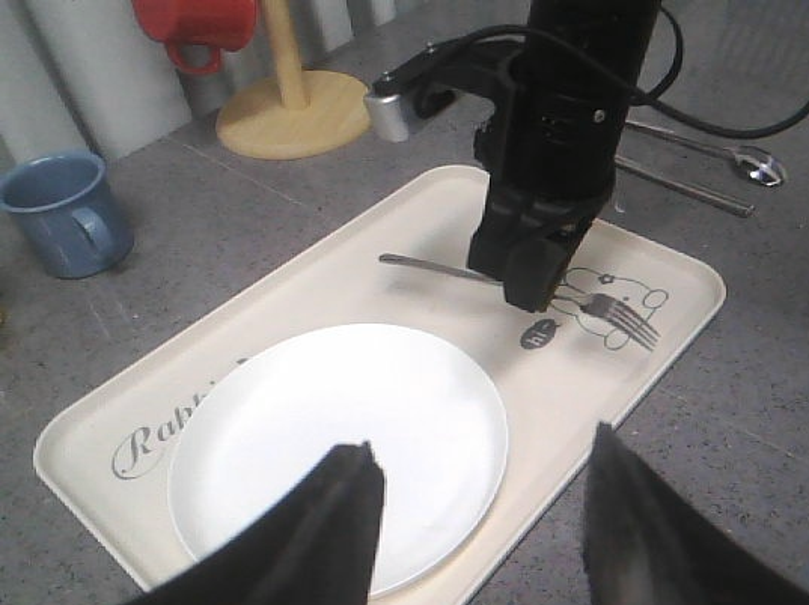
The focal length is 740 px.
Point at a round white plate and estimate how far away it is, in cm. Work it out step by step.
Location: (393, 387)
Opposite edges: (192, 419), (498, 484)
Size in pixels = √((498 - 192)² + (484 - 419)²) = 313 px
True size ≈ 17.9 cm
Distance = focal length · true size / size in pixels = 740 · 17.9 / 313 = 42.3 cm
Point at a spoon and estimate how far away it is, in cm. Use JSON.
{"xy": [755, 164], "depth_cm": 60.3}
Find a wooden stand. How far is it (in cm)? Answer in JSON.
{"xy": [296, 113], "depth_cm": 69.2}
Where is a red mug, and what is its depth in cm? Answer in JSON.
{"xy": [219, 26], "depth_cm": 58.2}
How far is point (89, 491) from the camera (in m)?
0.413
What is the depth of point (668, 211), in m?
0.573
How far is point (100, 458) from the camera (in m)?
0.430
